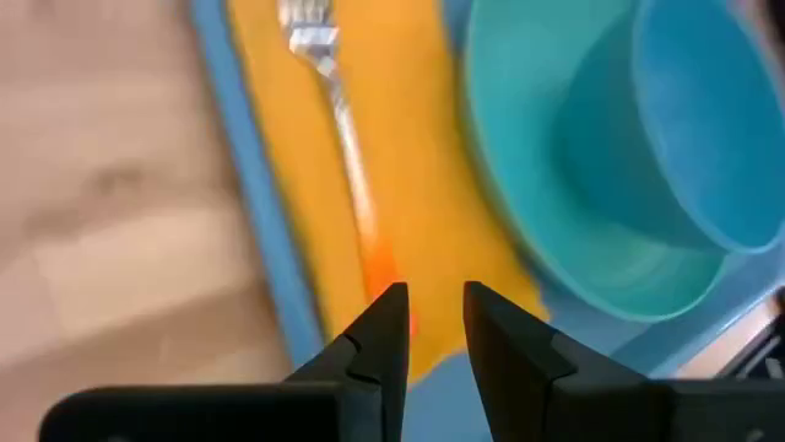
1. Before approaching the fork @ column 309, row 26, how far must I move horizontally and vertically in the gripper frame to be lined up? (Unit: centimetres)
Left: 4.9 centimetres / up: 7.9 centimetres
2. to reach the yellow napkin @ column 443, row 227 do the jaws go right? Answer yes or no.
Yes
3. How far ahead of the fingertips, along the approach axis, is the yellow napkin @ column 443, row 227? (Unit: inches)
3.6 inches
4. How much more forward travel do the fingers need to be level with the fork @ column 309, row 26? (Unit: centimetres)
10.2 centimetres
